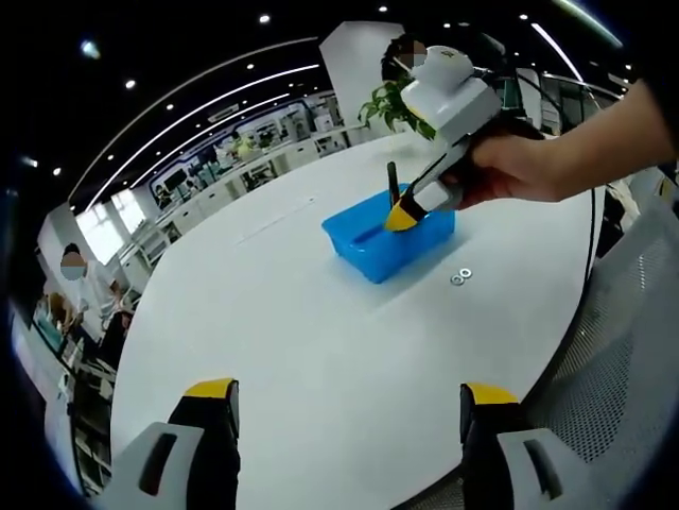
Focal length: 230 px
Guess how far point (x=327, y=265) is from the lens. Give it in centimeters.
Close to 33.7 cm.
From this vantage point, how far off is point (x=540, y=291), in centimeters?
I'd estimate 18.9 cm.
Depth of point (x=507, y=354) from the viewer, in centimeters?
16.0 cm.
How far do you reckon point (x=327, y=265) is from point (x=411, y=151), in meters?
They're about 0.633 m apart.
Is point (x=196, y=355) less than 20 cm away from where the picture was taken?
no
